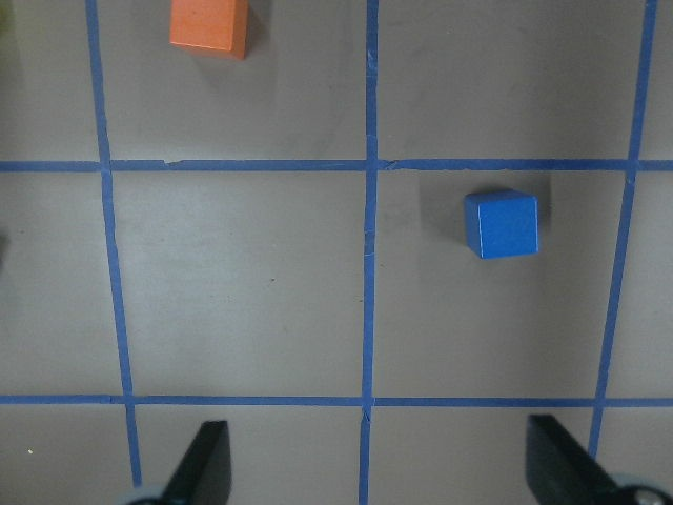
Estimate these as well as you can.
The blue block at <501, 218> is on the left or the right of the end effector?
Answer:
right
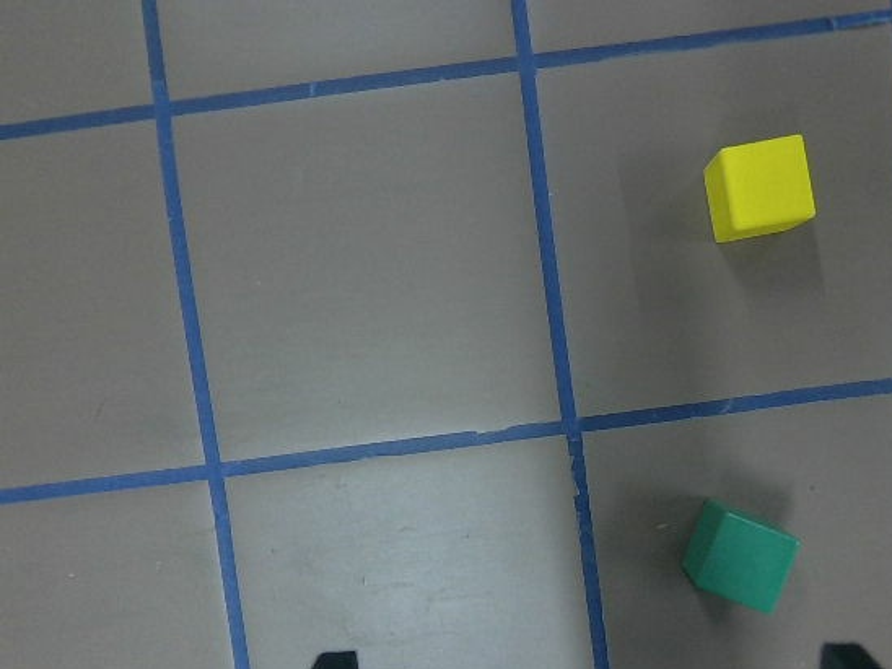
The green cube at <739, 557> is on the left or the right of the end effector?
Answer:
right
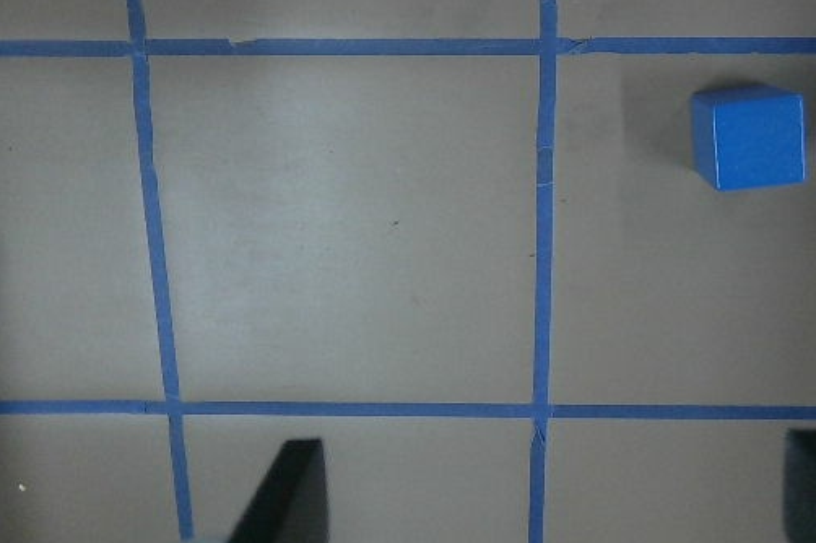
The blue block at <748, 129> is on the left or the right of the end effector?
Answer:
right
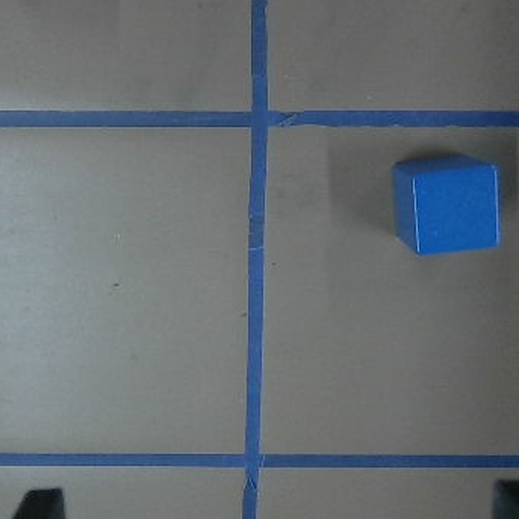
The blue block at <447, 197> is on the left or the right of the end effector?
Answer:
right
